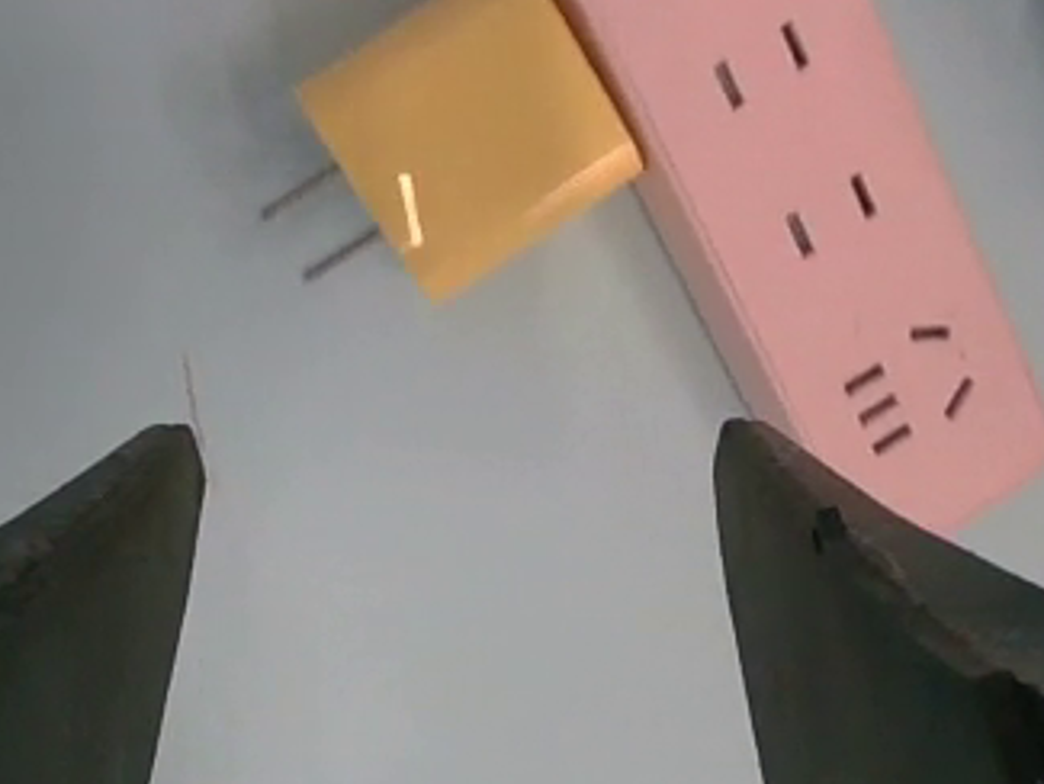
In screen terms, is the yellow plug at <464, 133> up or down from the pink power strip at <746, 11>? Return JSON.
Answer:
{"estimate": "down"}
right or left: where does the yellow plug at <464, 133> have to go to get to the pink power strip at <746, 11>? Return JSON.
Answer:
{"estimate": "right"}
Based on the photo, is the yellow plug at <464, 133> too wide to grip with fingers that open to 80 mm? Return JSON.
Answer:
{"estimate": false}
